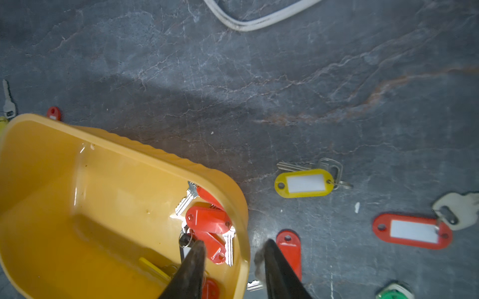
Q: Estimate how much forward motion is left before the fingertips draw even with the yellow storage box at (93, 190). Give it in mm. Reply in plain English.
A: The approach-axis offset between the TCP and the yellow storage box at (93, 190) is 103 mm.
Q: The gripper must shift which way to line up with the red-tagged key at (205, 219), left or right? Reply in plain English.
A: To grasp the red-tagged key at (205, 219), the jaws have to slide left.
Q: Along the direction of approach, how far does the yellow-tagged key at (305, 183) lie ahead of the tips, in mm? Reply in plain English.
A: Depth-wise, along the approach, the yellow-tagged key at (305, 183) lies in front of the fingers by 58 mm.
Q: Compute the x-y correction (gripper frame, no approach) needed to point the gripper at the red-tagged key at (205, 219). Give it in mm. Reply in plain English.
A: In the end effector's frame, pointing the fingers straight at the red-tagged key at (205, 219) calls for a shift of 30 mm left and 45 mm down.
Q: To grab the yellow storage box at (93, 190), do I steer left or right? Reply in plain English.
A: With the gripper as reference, the yellow storage box at (93, 190) sits to the left.
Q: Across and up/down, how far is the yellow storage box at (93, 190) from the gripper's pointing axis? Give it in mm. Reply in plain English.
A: To line the gripper up with the yellow storage box at (93, 190) in its own frame, it should move 180 mm left and 51 mm down.
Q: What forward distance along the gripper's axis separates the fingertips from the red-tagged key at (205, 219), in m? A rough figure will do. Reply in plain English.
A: Projected onto the approach axis, the distance from the fingertips to the red-tagged key at (205, 219) comes to 0.06 m.
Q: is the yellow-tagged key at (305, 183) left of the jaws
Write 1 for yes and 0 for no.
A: 0
